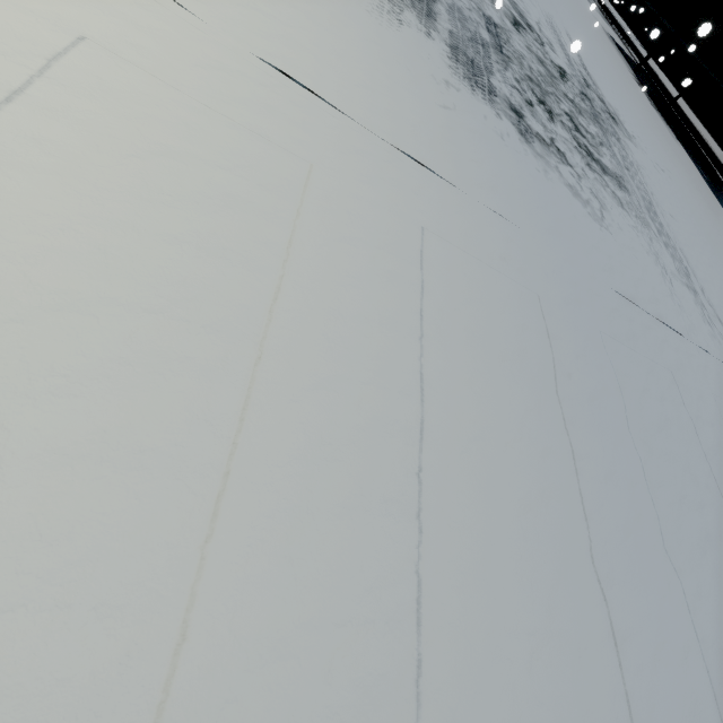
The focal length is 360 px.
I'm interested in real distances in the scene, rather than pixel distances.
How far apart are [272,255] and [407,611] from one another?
112cm

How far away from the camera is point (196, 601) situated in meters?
0.74

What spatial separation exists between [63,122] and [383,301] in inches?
43.5

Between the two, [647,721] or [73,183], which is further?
[647,721]

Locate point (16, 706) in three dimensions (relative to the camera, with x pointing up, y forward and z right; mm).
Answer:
(-551, 577, -551)

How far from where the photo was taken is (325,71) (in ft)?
6.32

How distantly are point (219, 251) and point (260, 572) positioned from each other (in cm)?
89

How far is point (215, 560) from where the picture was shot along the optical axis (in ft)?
2.57

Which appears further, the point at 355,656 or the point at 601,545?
the point at 601,545

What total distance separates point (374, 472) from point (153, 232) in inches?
37.1

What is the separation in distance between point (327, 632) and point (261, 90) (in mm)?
1990

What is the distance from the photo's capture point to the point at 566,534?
1359 millimetres

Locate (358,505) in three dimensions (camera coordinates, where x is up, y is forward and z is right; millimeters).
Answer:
(-398, 1000, -8)

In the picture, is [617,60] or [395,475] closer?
[395,475]

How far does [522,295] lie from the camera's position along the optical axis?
77.0 inches

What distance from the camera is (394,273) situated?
4.86ft

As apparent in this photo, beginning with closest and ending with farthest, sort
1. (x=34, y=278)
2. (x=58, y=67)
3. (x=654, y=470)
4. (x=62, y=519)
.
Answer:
1. (x=62, y=519)
2. (x=34, y=278)
3. (x=58, y=67)
4. (x=654, y=470)

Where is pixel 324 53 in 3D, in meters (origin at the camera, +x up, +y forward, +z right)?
(1.69, 1.98, -0.20)

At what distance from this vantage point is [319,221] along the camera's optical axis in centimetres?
139

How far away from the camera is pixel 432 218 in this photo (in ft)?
5.94

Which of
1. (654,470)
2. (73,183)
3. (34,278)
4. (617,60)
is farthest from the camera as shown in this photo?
(617,60)

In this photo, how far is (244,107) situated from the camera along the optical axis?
1.47 metres

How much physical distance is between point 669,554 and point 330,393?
70.0 inches
